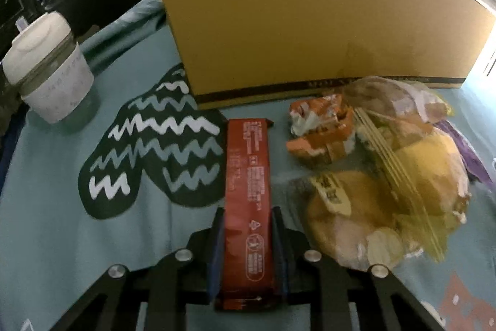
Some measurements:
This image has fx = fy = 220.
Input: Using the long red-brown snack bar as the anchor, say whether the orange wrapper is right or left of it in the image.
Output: right
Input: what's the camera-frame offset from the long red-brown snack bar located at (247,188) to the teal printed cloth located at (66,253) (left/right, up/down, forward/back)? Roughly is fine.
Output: left 14 centimetres, down 6 centimetres and back 1 centimetre
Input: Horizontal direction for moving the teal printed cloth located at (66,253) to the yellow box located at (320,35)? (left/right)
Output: right
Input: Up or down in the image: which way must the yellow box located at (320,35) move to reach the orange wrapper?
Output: down
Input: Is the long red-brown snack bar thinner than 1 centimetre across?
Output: no
